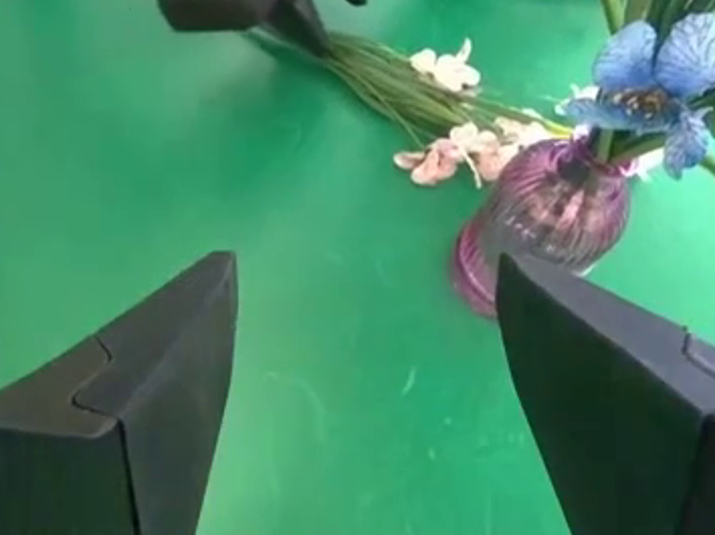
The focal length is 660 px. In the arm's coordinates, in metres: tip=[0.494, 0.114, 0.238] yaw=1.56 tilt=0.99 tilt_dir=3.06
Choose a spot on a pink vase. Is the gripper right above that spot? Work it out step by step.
Pink vase: pixel (552, 217)
Where the gripper would land: (296, 511)
Error right in the picture ≈ 0.107 m
Error up in the picture ≈ 0.107 m
Picture right, in the arm's axes = (cos(yaw), sin(yaw)) = (cos(1.56), sin(1.56)) = (0.011, 1.000)
Picture up, in the arm's axes = (-sin(yaw), cos(yaw)) = (-1.000, 0.011)
Move = error right × picture right + error up × picture up = 0.107 × (0.011, 1.000) + 0.107 × (-1.000, 0.011) = (-0.106, 0.108) m
Target = tip + move = (0.494, 0.114) + (-0.106, 0.108) = (0.388, 0.222) m
Length of the move = √((-0.106)² + 0.108²) = 0.151 m
Lined up (within 0.02 m)? 0.151 ≥ 0.02, so no
